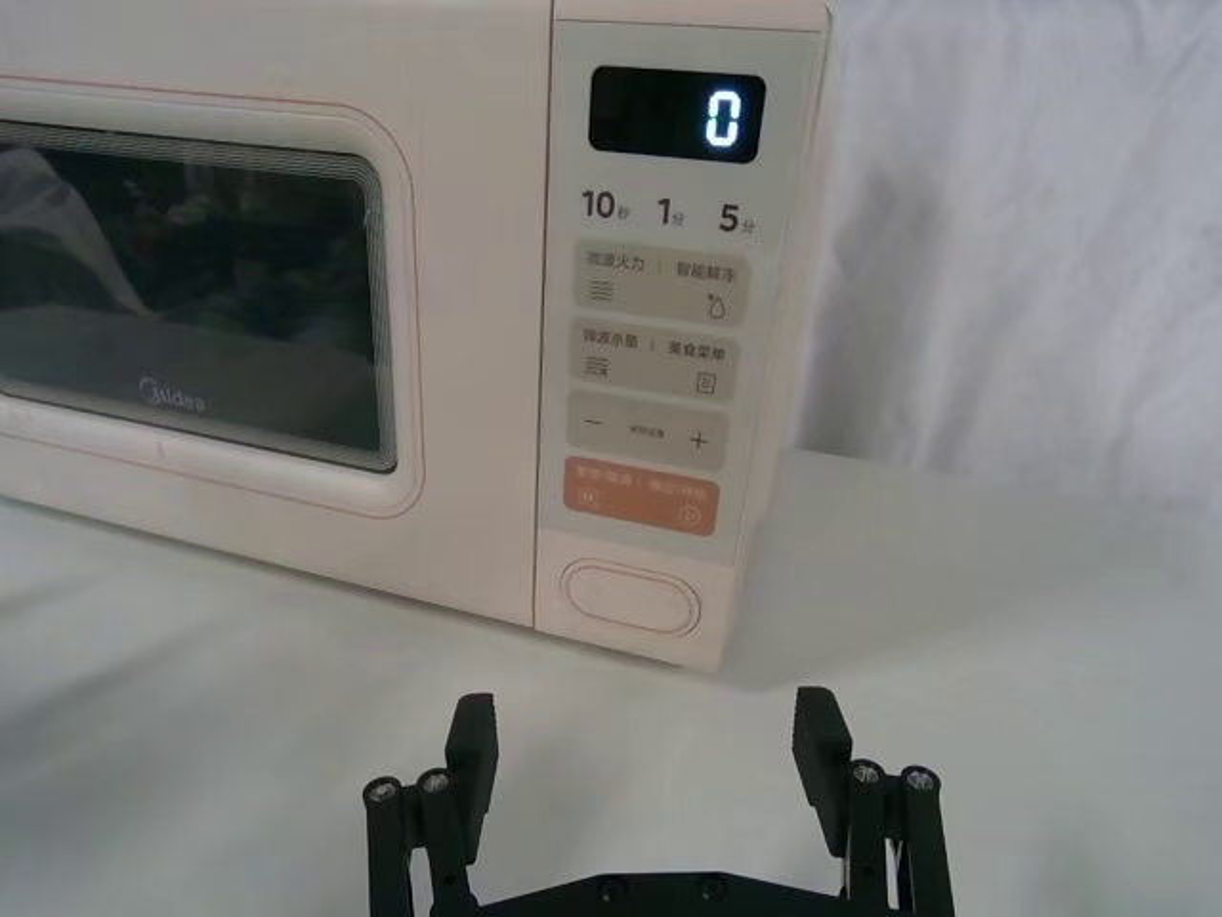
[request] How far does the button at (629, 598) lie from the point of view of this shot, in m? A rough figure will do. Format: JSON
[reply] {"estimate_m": 0.30}
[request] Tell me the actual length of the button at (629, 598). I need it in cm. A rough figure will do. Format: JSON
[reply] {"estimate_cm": 6}
